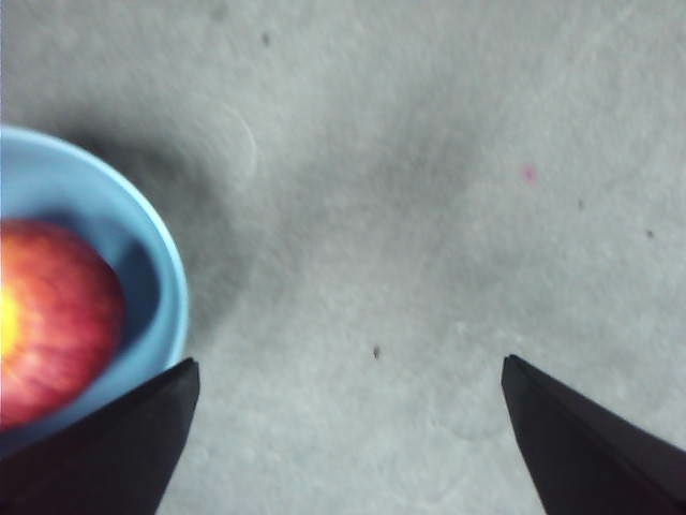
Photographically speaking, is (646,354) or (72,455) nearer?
(72,455)

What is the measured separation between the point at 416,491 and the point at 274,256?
13.8 centimetres

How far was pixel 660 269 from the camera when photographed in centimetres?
29.2

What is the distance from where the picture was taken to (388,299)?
24.7cm

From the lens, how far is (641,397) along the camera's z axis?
28.4 centimetres

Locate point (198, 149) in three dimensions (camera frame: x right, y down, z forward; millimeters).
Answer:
(-71, -50, 226)

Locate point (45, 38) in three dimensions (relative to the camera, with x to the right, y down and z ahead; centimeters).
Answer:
(-13.4, -9.6, 21.2)

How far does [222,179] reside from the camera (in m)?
0.23

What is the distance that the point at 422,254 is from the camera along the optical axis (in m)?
0.25

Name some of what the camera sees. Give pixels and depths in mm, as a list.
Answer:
- bowl (162, 289): 201 mm

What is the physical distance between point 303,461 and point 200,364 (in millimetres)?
68

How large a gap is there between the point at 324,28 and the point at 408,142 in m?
0.07

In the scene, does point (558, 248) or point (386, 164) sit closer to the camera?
point (386, 164)

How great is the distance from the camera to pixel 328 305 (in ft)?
0.78

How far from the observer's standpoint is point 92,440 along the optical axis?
3.25 inches

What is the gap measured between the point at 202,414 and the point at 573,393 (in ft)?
0.56

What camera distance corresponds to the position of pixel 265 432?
227 millimetres

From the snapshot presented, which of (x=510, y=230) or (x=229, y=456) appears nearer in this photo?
(x=229, y=456)
